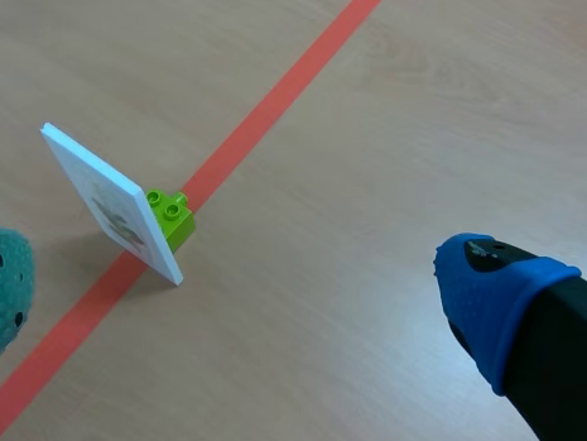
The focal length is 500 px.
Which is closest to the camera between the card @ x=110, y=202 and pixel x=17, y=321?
pixel x=17, y=321
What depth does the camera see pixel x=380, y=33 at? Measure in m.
0.391
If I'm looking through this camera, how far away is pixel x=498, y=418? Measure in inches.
10.1
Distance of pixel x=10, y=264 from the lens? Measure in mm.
97
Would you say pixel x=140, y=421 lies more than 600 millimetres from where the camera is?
no
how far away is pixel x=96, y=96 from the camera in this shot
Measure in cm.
36.9
